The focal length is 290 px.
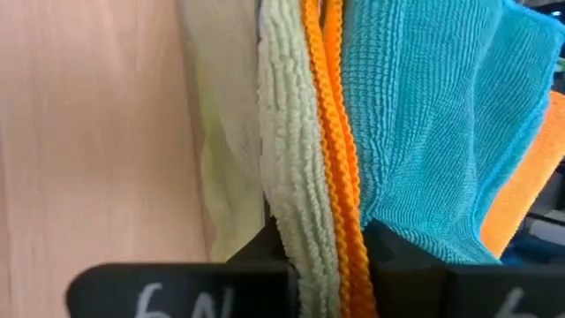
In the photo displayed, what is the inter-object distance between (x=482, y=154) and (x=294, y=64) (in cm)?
10.2

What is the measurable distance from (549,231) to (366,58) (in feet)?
11.80

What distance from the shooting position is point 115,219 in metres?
0.14

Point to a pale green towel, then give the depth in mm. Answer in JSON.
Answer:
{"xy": [296, 177], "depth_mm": 68}

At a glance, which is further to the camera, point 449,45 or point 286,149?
point 449,45

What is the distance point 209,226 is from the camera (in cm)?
17.2

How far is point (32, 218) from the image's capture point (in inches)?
4.74

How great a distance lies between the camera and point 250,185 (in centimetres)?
16.7

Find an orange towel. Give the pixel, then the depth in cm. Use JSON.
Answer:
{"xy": [340, 159], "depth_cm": 7.0}

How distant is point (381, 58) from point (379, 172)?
35mm

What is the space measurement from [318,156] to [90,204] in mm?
118

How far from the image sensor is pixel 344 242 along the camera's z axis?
6.8cm

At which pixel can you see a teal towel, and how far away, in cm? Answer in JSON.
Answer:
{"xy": [424, 115], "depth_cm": 10.3}

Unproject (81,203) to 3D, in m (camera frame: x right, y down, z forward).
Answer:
(-0.091, 0.020, 0.130)

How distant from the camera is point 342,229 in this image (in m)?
0.07

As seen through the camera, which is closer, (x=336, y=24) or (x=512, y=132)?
(x=336, y=24)

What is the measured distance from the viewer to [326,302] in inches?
2.57

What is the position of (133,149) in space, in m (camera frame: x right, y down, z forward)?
(-0.072, -0.005, 0.139)

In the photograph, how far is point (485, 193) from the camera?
4.91 inches
